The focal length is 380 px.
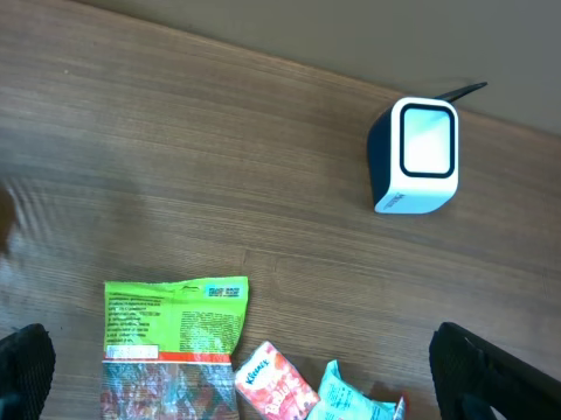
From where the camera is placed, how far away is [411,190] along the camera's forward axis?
1.466ft

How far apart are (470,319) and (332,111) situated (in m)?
0.314

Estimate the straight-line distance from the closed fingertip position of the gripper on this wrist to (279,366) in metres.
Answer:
0.294

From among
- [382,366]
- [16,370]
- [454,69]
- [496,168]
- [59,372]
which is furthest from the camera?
[496,168]

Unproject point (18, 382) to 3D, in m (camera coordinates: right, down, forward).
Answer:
(-0.057, 0.038, 0.077)

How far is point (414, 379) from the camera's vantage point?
43.2 cm

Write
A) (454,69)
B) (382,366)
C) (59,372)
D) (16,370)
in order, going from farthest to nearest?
1. (454,69)
2. (382,366)
3. (59,372)
4. (16,370)

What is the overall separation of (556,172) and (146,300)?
613mm

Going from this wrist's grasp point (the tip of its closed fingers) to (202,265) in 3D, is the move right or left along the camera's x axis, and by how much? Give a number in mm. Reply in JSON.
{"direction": "left", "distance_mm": 75}

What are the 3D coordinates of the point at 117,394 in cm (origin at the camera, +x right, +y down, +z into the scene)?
(-14.7, 16.7, 32.7)

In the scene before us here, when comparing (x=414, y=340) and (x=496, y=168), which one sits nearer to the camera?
(x=414, y=340)

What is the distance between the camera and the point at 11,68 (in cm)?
42.2

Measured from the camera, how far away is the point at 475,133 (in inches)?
23.11

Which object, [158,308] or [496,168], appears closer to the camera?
[158,308]

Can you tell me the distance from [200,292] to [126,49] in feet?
1.084

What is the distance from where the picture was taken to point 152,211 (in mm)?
412

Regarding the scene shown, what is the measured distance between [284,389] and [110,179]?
28.7 centimetres

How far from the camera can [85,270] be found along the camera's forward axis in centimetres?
37.2

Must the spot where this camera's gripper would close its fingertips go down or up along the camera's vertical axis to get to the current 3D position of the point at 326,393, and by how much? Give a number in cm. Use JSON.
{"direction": "down", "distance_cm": 14.5}

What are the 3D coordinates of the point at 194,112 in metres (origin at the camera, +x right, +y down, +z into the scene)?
(-0.109, -0.123, 0.470)

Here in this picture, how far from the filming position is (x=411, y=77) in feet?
1.804

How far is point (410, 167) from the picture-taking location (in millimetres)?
444

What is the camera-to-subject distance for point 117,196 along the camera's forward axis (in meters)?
0.407

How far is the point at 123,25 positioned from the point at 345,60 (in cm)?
30.4

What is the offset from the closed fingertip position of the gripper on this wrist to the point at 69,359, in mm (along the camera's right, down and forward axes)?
(-190, 109, 247)

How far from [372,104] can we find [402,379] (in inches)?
14.16
